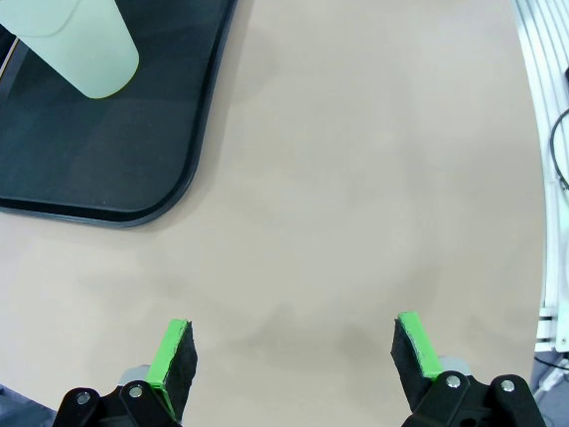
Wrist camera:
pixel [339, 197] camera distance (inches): 10.7
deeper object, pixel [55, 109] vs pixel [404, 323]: pixel [55, 109]
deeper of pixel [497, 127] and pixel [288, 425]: pixel [497, 127]
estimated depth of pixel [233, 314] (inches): 10.0
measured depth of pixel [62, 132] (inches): 11.3
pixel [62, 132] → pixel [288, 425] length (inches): 12.5
